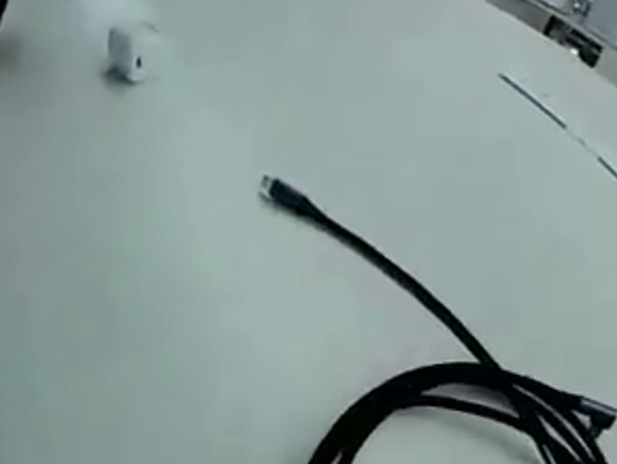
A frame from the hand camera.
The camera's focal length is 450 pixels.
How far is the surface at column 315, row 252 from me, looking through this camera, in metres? 0.215 m
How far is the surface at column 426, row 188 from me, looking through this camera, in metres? 0.280 m
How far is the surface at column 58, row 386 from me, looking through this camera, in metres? 0.138 m
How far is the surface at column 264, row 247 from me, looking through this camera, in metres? 0.210 m
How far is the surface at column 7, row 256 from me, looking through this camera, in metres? 0.174 m
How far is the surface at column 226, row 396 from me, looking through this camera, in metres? 0.152 m
